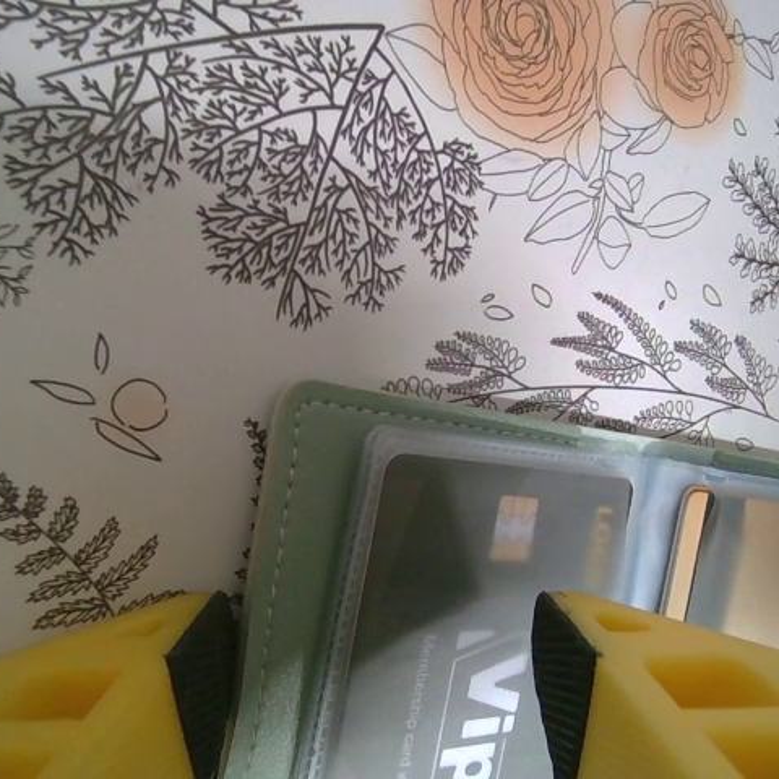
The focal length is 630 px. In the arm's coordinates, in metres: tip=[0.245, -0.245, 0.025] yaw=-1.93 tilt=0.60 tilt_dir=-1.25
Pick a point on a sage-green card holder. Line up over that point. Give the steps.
Sage-green card holder: pixel (335, 437)
Spot straight below the gripper: (370, 611)
Error right in the picture ~ -0.004 m
Error up in the picture ~ 0.026 m
Picture right, in the arm's axes = (cos(yaw), sin(yaw)) = (cos(-1.93), sin(-1.93)) = (-0.352, -0.936)
Picture up, in the arm's axes = (-sin(yaw), cos(yaw)) = (0.936, -0.352)
Move = error right * picture right + error up * picture up = -0.004 * (-0.352, -0.936) + 0.026 * (0.936, -0.352) = (0.026, -0.005) m
Target = tip + move = (0.245, -0.245) + (0.026, -0.005) = (0.271, -0.250) m
Length of the move = sqrt(0.026**2 + (-0.005)**2) = 0.026 m
Lined up to begin with (within 0.02 m)? 0.026 >= 0.02, so no
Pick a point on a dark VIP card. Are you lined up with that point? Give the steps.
Dark VIP card: pixel (471, 536)
Spot straight below the gripper: (370, 611)
Error right in the picture ~ 0.018 m
Error up in the picture ~ 0.009 m
Picture right, in the arm's axes = (cos(yaw), sin(yaw)) = (cos(-1.93), sin(-1.93)) = (-0.352, -0.936)
Picture up, in the arm's axes = (-sin(yaw), cos(yaw)) = (0.936, -0.352)
Move = error right * picture right + error up * picture up = 0.018 * (-0.352, -0.936) + 0.009 * (0.936, -0.352) = (0.002, -0.020) m
Target = tip + move = (0.245, -0.245) + (0.002, -0.020) = (0.247, -0.265) m
Length of the move = sqrt(0.002**2 + (-0.020)**2) = 0.02010 m
Lined up (within 0.02 m)? 0.02010 >= 0.02, so no
